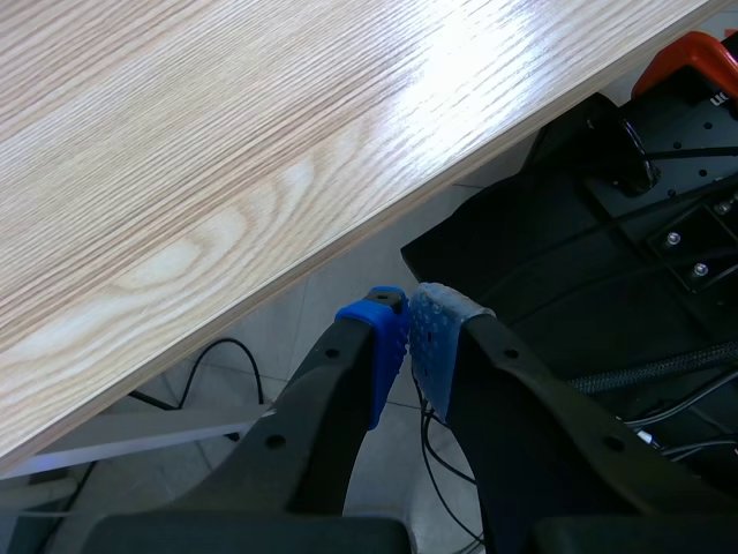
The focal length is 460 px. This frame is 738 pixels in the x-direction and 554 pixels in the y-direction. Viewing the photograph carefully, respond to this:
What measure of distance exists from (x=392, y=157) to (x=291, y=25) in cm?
7.5

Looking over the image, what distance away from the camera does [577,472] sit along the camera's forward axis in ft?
0.211

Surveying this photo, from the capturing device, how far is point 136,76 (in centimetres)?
19.1

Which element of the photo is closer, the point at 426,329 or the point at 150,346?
the point at 426,329

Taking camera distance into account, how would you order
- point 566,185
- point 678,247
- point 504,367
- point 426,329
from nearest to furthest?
point 504,367, point 426,329, point 678,247, point 566,185

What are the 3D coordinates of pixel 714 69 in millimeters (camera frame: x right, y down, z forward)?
(284, -181, 373)

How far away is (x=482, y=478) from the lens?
9.4 centimetres

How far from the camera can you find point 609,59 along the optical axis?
0.161 metres

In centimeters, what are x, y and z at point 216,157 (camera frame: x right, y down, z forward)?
(-6.1, -5.1, 17.7)

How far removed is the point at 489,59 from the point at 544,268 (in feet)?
0.802

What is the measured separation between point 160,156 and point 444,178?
4.45 inches

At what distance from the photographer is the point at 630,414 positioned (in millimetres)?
351

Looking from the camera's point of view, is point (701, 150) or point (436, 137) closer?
point (436, 137)

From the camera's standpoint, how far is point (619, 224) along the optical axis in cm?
36.8

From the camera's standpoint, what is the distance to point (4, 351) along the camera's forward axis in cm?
17.3

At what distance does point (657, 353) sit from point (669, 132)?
0.186m

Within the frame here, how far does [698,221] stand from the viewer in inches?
13.59

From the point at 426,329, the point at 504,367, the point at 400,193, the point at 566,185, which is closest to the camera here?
the point at 504,367

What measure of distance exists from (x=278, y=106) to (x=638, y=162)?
0.313 meters

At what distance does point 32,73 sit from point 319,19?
0.432 ft

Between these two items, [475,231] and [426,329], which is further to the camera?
[475,231]

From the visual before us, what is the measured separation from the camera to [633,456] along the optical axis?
2.46 inches

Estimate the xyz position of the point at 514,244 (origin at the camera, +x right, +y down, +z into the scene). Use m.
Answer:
(0.123, -0.037, 0.392)
